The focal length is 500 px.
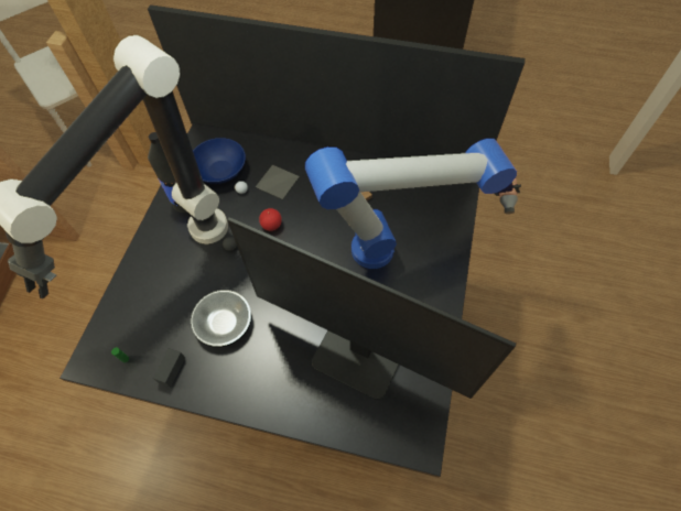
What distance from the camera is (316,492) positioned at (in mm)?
1975

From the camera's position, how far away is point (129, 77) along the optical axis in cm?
104.2

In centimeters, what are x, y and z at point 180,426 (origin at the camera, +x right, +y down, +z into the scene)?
(-67.2, 71.8, 210.8)

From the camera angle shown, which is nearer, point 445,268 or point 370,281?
point 370,281

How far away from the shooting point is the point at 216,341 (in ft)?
4.594

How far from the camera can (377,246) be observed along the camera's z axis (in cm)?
142.7

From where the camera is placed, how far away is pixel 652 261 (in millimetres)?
2454

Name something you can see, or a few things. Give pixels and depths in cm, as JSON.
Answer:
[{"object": "monitor", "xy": [368, 321], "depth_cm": 112.3}, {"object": "tile", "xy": [277, 182], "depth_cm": 169.3}, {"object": "bowl", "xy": [220, 317], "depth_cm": 145.3}]

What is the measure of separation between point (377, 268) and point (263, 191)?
0.472 m

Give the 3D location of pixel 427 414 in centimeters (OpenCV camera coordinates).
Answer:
(22.6, 41.5, 131.3)

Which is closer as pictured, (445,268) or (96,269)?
(445,268)

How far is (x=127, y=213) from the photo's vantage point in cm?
265.1

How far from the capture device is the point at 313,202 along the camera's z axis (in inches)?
65.13

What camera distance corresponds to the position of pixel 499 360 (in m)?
0.970

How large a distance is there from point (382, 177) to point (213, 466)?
1468 millimetres

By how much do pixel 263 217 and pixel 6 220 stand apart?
0.709m

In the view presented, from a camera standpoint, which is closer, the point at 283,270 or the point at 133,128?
the point at 283,270

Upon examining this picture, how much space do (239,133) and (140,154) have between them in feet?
3.808
